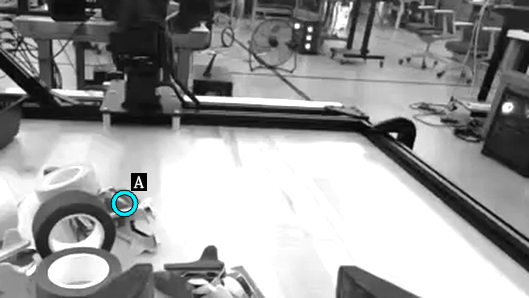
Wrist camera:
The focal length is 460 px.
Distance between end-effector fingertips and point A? The gap is 0.354 metres.
